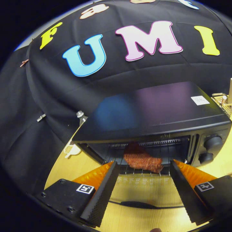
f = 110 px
**Question:** Which is farther from the spot the photo was taken from, the toaster oven located at (155, 112) or the surface at (166, 64)? Answer in a sentence.
**Answer:** The surface at (166, 64) is further.

**Question:** Measure the straight-line distance from the toaster oven located at (155, 112) to the surface at (186, 48). (Unit: centimetres) Answer in a sentence.
**Answer:** The distance is about 61.4 centimetres.

**Question:** What's the camera-distance offset of the surface at (101, 157) beyond the surface at (147, 100)? (Unit: centimetres) Answer in a sentence.
**Answer:** It's 5.5 centimetres deeper.

**Question:** Would you say the surface at (116, 53) is behind the surface at (112, 137), depth-wise, from the camera's view? True or false?
**Answer:** True.

**Question:** Depth to the surface at (186, 48), please. (Unit: centimetres) Tell me briefly.
**Answer:** Depth: 40.2 centimetres.

